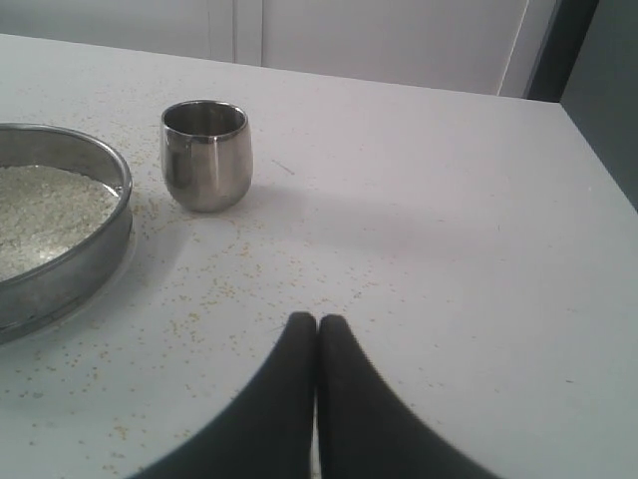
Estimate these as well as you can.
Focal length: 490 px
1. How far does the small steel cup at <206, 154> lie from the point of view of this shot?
36.9 cm
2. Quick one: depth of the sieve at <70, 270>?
29.9 cm
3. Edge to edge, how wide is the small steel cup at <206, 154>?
7.1 cm
